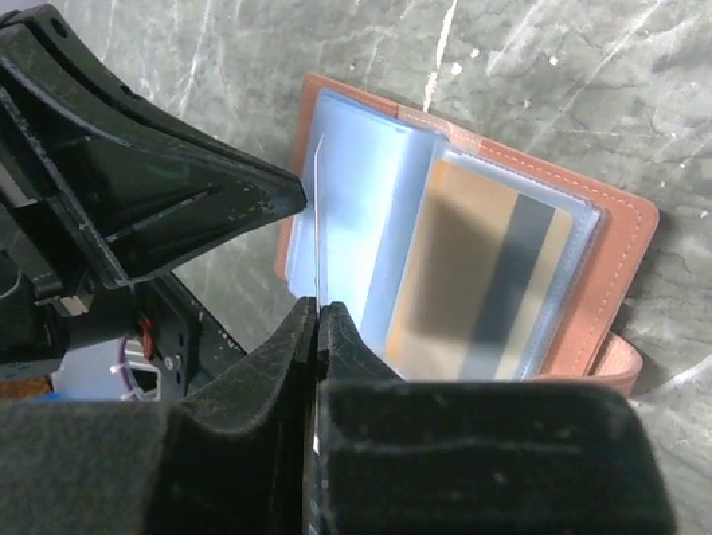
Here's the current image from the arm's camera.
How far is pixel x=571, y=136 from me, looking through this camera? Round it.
about 16 centimeters
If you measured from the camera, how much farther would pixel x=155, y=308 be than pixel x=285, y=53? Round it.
about 15 centimeters
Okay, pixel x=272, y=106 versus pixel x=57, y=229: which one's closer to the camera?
pixel x=57, y=229
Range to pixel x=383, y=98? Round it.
about 21 centimeters
